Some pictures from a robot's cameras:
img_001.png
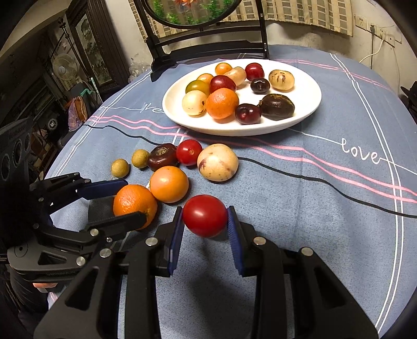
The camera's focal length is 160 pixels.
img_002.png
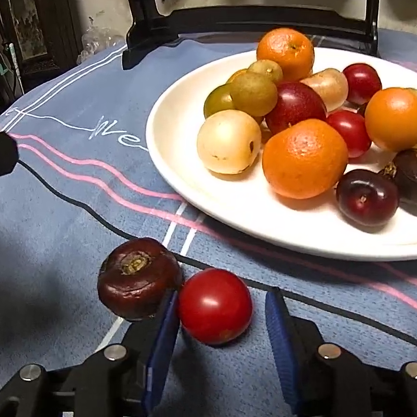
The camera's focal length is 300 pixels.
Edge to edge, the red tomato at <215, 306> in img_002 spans 0.029 m.
